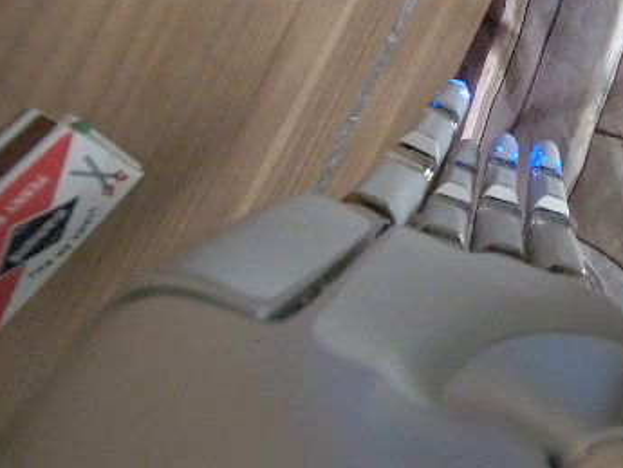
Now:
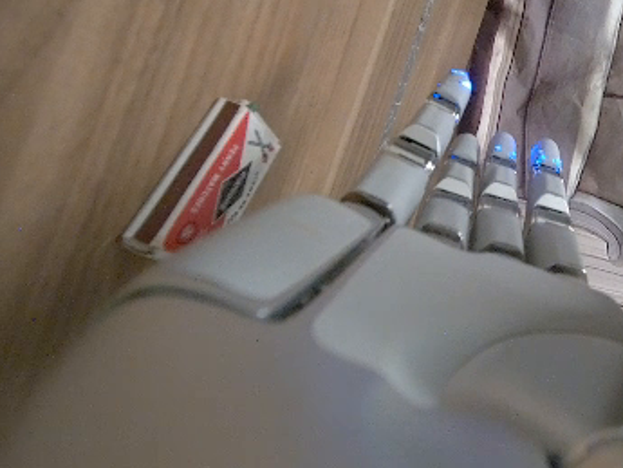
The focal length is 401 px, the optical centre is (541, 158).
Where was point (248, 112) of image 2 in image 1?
[70, 134]
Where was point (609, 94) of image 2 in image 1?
[600, 131]
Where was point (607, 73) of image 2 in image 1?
[601, 108]
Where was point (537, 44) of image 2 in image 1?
[531, 68]
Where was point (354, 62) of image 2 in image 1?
[289, 70]
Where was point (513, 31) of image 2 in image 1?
[507, 51]
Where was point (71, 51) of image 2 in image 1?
out of view
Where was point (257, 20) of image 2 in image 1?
[110, 11]
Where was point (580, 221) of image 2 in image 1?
hidden
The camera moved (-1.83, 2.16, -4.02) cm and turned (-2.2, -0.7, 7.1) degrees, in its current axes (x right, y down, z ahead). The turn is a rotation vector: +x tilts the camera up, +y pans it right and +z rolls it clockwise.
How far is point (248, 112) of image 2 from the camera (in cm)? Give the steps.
In image 1: (70, 134)
Lens distortion: small
Without the rotation = (70, 134) rotated by (2.2, 0.7, -7.1) degrees = (81, 176)
Shift in x = 81 - 248 = -167 px
Pixels from centre = 81 - 541 = -460 px
Depth = (focal length × move right - pixels from centre × move ahead) / shift = (401 × (-1.83) - (-460) × (-4.02)) / (-167) = (-733.83 - 1849.2) / (-167) = -2583.03 / (-167) = 15.5 cm
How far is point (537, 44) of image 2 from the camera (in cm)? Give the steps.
In image 1: (531, 68)
Lens distortion: small, but non-square pixels can throw off triangulation
Estimated depth ≈ 66.0 cm
